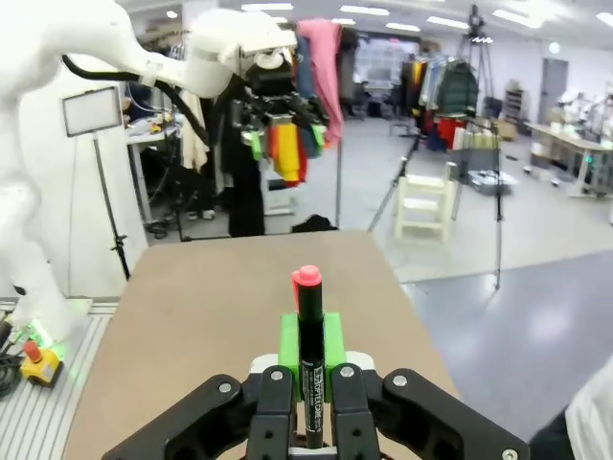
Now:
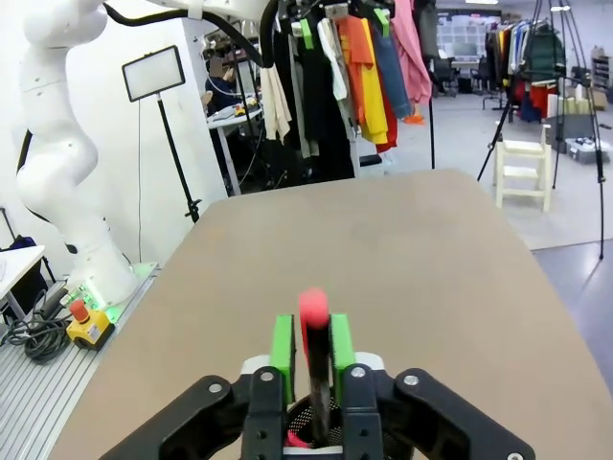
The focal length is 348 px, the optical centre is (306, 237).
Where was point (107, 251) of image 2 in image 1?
[52, 293]
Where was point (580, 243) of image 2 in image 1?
[477, 274]
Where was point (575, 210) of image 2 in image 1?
[472, 240]
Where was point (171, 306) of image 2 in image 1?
[131, 356]
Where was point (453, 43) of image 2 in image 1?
[368, 67]
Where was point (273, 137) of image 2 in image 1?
[190, 166]
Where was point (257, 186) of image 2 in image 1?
[165, 202]
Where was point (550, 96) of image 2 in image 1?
[458, 129]
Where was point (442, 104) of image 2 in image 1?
[350, 128]
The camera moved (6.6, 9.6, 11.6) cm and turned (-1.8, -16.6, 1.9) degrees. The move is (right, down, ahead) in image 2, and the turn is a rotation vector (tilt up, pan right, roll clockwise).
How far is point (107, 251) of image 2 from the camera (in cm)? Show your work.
Same point in image 1: (52, 293)
Lens distortion: too large to triangulate
Estimated depth: about 71.5 cm
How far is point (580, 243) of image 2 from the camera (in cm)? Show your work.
Same point in image 1: (477, 274)
Lens distortion: too large to triangulate
Estimated depth: about 172.4 cm
